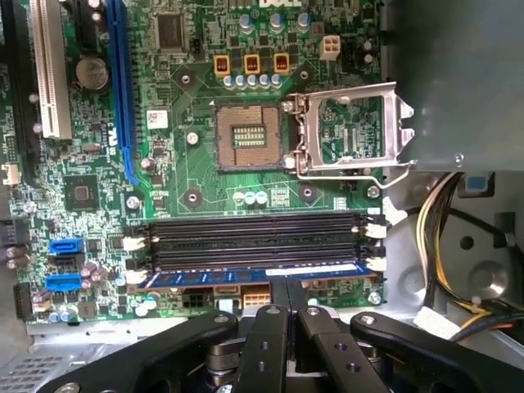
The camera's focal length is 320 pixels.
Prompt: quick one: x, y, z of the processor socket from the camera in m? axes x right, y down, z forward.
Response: (-0.011, -0.042, 0.207)

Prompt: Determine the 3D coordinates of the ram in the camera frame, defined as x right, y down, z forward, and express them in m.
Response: (-0.035, 0.047, 0.194)

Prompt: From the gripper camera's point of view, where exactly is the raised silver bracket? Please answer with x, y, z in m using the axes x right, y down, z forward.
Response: (0.056, -0.047, 0.209)

